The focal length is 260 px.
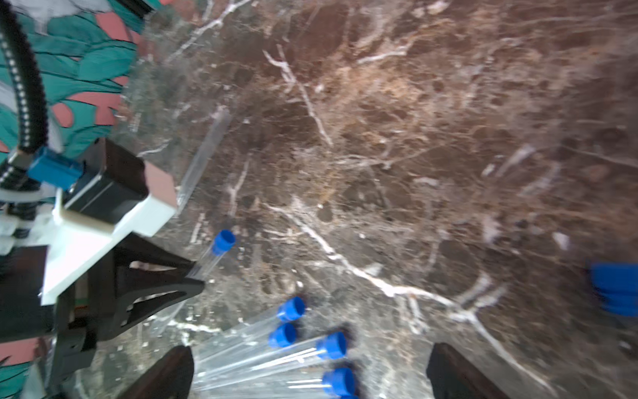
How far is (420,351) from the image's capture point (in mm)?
160

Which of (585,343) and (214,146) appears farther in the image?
(214,146)

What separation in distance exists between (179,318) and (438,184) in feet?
0.981

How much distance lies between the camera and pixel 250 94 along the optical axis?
311mm

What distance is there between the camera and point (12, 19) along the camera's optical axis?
10.1 cm

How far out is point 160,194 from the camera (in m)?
0.141

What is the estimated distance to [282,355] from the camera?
0.208m

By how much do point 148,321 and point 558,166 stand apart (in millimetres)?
426

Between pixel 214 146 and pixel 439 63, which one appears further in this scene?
pixel 214 146

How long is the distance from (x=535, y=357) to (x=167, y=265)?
0.829 feet

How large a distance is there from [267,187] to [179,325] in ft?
0.602

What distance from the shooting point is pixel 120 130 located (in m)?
0.515

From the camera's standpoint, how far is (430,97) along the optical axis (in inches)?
7.71

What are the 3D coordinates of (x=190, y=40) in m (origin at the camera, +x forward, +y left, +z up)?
(0.430, 0.216, 0.247)

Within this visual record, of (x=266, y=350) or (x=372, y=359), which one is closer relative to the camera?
(x=372, y=359)

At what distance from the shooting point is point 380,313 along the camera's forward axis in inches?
7.00

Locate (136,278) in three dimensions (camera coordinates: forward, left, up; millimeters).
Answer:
(174, 131, -52)

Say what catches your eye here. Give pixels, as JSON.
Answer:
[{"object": "loose blue stopper", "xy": [618, 289]}, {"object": "held tube", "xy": [205, 266]}]
